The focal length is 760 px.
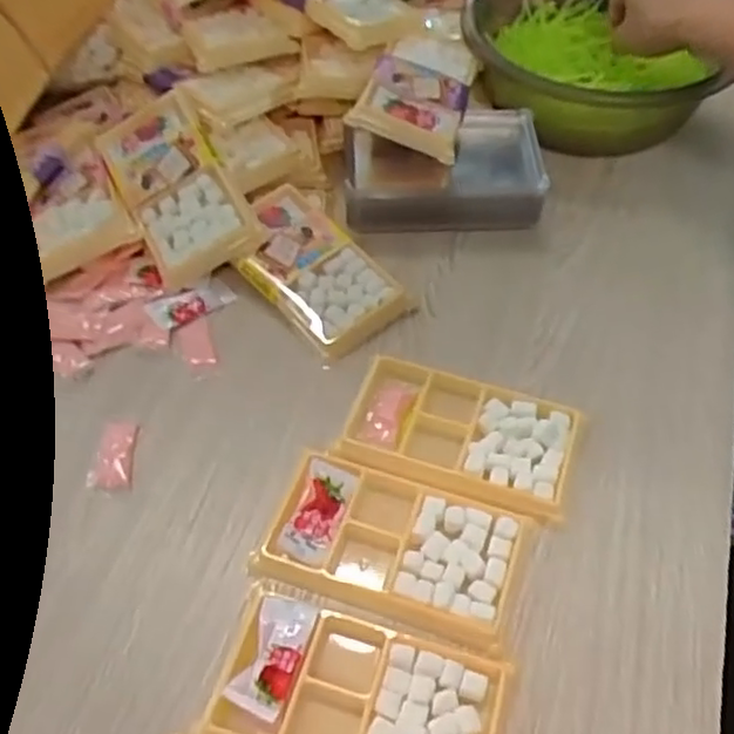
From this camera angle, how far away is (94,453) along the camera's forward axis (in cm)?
45.2

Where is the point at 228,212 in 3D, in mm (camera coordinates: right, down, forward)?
(-95, -105, 520)

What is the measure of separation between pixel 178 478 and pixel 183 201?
0.653 feet

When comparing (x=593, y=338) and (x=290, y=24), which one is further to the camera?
(x=290, y=24)

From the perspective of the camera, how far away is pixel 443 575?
15.30 inches

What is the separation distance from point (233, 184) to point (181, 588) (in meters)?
0.271

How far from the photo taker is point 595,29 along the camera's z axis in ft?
2.232

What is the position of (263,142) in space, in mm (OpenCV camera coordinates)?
(-77, -167, 568)

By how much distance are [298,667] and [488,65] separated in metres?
0.454

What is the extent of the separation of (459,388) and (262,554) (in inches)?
6.17

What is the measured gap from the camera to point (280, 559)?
1.302ft

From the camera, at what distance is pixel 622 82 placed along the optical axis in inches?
25.89

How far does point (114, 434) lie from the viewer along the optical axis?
1.505 ft

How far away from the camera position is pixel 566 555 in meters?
0.406

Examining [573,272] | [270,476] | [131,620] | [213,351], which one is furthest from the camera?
[573,272]

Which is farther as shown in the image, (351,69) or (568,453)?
(351,69)

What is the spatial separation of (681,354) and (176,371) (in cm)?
32.8

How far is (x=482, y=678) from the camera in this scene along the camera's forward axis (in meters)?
0.358

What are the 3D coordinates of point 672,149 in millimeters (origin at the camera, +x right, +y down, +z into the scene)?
(252, -180, 629)

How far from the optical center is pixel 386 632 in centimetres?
36.9

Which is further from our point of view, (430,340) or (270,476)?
(430,340)

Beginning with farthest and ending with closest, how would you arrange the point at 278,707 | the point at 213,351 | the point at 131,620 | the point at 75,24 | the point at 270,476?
the point at 75,24 > the point at 213,351 > the point at 270,476 > the point at 131,620 > the point at 278,707

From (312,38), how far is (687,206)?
0.318 metres
